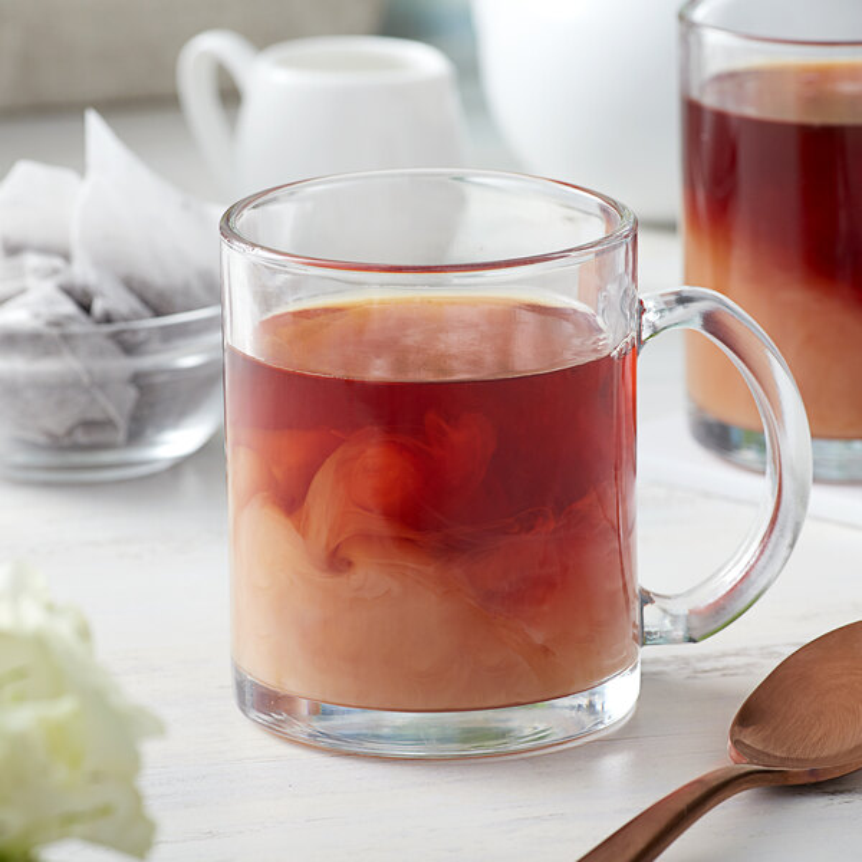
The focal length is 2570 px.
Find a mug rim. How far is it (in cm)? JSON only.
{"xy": [428, 269], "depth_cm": 47.5}
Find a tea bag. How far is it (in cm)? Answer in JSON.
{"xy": [142, 229], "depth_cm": 66.4}
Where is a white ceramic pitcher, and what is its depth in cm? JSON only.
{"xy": [318, 108], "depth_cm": 81.9}
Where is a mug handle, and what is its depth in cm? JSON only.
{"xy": [779, 466], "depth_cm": 51.8}
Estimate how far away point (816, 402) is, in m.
0.66
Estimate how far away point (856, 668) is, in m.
0.52
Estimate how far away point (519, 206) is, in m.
0.54
